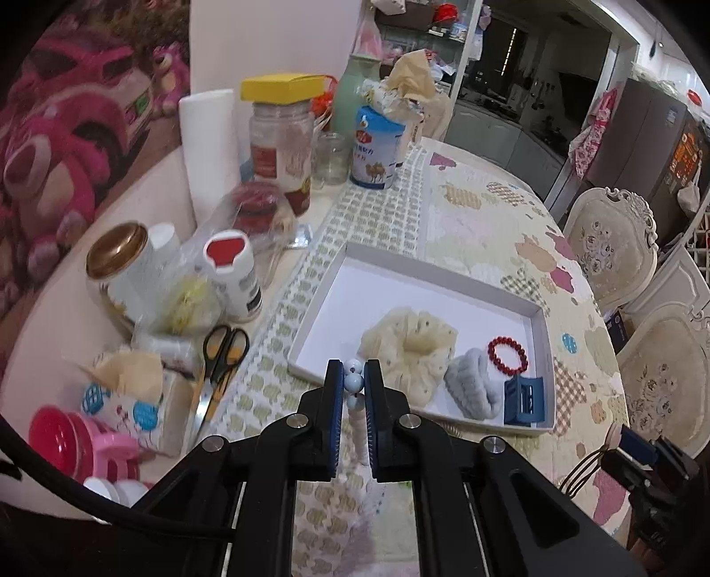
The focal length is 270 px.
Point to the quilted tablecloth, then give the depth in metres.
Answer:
[488, 230], 0.538 metres

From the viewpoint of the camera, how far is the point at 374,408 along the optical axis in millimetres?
91

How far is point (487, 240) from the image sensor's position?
0.513 meters

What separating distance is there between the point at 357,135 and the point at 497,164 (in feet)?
10.840

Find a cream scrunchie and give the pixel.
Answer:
(408, 349)

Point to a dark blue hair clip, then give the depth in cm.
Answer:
[524,400], 28.2 cm

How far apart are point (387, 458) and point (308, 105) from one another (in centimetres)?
44.5

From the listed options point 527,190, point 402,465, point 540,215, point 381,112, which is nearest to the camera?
point 402,465

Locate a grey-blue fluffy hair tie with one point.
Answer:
(475,385)

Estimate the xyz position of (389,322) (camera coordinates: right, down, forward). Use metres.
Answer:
(0.042, 0.029, 0.329)

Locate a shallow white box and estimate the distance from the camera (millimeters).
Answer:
[544,355], 327 millimeters

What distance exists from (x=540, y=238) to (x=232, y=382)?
0.721m

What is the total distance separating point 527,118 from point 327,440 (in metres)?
4.058

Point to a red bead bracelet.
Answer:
[509, 355]

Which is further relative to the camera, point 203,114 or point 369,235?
point 369,235

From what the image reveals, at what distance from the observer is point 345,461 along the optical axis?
0.801ft

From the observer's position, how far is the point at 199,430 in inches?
9.24

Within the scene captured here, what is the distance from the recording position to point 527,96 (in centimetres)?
225.7

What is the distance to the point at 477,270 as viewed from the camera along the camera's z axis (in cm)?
44.8

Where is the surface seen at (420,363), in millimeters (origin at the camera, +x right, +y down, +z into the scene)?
(72, 71, 288)

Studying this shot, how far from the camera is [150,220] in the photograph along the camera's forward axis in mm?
284

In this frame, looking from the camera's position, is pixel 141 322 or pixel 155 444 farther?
pixel 141 322

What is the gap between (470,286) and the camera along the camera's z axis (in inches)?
15.47
